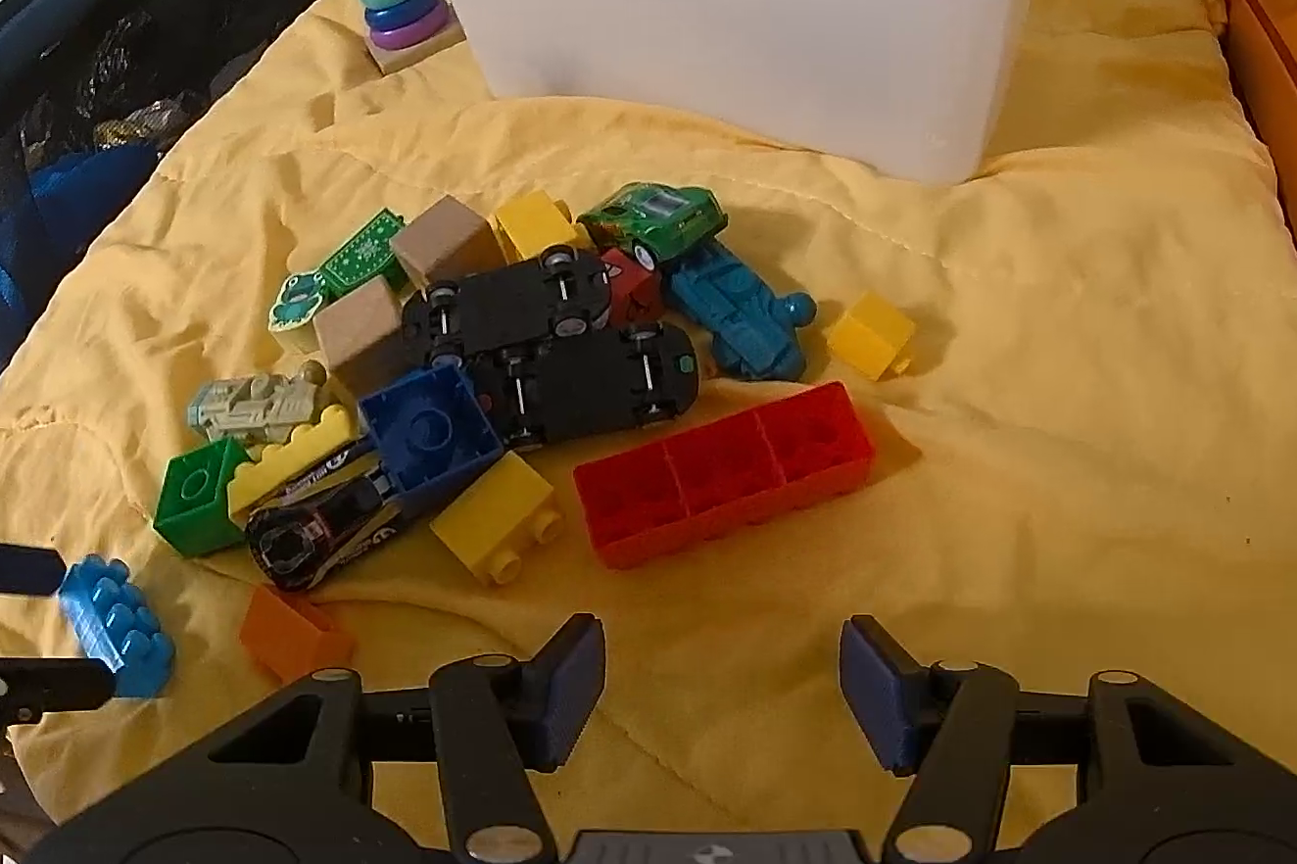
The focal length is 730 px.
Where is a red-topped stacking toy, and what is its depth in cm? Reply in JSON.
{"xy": [408, 21], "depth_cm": 34.2}
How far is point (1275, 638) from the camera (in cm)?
15.4
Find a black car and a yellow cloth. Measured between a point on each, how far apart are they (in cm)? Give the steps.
Black car: at (637, 374), depth ≈ 20.4 cm
Yellow cloth: at (1111, 471), depth ≈ 18.6 cm
Offset across the image ≈ 13.6 cm
Depth offset = 20.4 − 18.6 = 1.8 cm
Total distance = √(offset across the image² + depth offset²) = √(13.6² + 1.8²) = 13.7 cm
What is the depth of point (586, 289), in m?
0.206
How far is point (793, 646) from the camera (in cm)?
17.1
